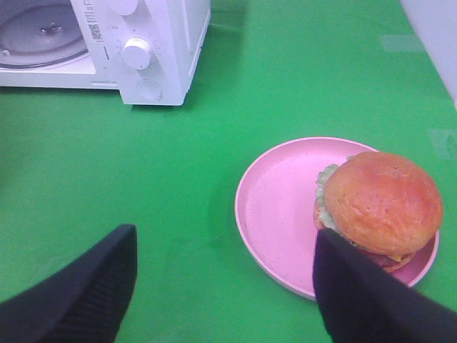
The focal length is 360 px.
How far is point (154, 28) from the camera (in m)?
0.437
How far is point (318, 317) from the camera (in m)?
0.335
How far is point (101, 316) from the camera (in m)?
0.087
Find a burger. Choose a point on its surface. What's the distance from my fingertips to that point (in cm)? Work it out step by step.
Where the fingertips would meet: pixel (229, 251), depth ≈ 12.0 cm
Burger: pixel (382, 204), depth ≈ 30.5 cm
Forward = object depth − fingertip depth = 30.5 − 12.0 = 18.5 cm
Right of the fingertips ≈ 13.0 cm
Down from the fingertips ≈ 0.7 cm
Distance = √(forward² + right² + down²) = √(18.5² + 13.0² + 0.7²) = 22.6 cm
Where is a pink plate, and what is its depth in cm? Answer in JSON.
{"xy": [275, 207], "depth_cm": 41.2}
